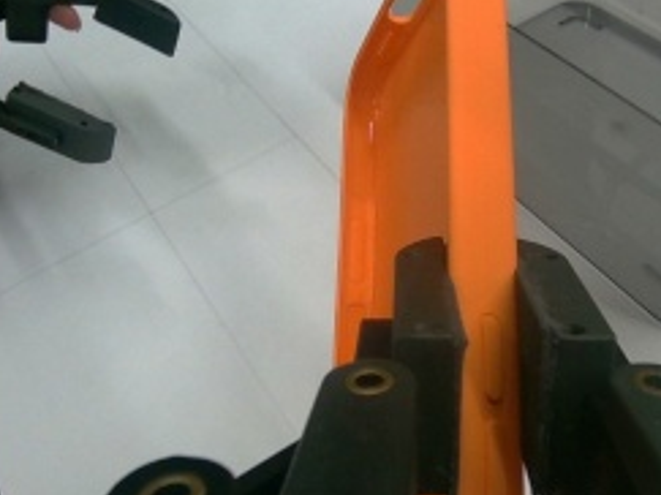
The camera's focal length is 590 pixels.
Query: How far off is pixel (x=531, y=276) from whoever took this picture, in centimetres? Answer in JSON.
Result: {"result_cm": 8.7}
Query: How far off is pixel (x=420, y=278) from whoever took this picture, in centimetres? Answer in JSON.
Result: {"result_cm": 9.0}
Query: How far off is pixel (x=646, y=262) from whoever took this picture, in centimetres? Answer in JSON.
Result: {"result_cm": 23.3}
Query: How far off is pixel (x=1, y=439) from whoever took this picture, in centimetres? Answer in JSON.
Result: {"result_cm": 27.5}
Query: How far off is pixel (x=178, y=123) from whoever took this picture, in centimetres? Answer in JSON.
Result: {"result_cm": 38.2}
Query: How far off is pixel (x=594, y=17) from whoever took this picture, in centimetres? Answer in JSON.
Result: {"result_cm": 38.0}
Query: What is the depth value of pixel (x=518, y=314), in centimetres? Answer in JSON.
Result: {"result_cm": 8.5}
